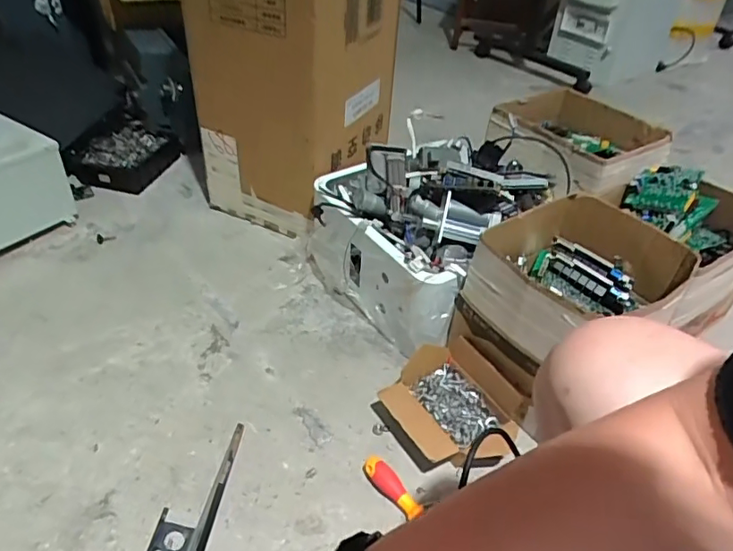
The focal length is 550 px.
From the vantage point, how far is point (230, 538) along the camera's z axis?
0.761 m

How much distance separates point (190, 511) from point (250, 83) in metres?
0.731

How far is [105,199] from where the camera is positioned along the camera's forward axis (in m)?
1.279

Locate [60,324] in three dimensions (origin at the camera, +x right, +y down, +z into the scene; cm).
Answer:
(-58.2, 9.3, 104.8)

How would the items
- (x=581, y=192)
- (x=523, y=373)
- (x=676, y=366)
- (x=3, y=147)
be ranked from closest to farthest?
(x=676, y=366) → (x=523, y=373) → (x=581, y=192) → (x=3, y=147)

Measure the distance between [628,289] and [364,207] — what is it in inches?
18.31

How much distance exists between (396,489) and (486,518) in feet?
1.790

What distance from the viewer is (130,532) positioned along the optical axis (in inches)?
30.34

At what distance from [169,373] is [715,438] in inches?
33.91

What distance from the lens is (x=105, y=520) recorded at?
0.780 m

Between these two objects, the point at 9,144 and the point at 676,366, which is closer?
the point at 676,366

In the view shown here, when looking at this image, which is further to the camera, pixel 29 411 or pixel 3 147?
pixel 3 147

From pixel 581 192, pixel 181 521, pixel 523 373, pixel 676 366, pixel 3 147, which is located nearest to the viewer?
pixel 676 366

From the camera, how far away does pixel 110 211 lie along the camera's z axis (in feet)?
4.107

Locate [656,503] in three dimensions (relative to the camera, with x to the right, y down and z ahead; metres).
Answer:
(0.156, 0.122, 0.297)

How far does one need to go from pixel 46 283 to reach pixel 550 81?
150.9cm

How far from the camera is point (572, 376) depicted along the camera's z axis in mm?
397

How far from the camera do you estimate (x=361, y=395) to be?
38.13 inches

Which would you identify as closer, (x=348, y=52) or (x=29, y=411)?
(x=29, y=411)

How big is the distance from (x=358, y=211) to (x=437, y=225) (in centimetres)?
15.3

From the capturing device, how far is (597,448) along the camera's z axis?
0.316 metres

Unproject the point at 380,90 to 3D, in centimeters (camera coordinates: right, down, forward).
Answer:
(2.9, -38.8, 115.9)

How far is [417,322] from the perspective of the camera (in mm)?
980
